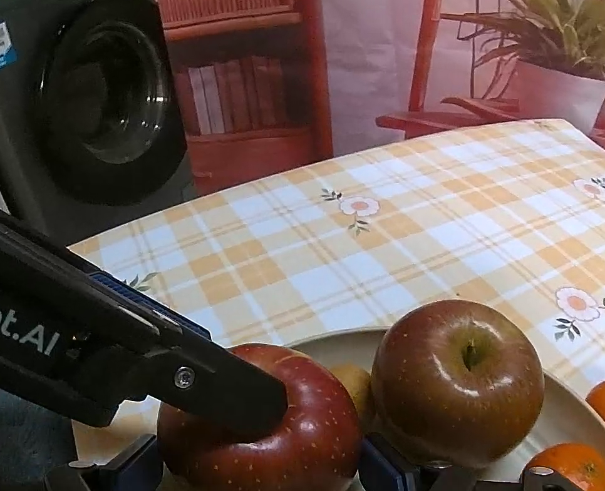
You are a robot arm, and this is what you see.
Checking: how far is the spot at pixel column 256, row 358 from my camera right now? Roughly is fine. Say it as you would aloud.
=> thirteen centimetres
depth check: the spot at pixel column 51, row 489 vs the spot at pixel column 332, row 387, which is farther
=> the spot at pixel column 332, row 387
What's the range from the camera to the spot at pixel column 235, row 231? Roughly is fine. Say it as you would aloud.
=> thirty-three centimetres
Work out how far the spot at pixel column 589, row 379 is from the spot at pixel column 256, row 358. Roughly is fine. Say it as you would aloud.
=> eighteen centimetres
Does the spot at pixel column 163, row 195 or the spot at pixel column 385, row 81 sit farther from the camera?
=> the spot at pixel column 163, row 195
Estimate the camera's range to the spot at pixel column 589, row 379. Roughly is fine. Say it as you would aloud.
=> twenty centimetres
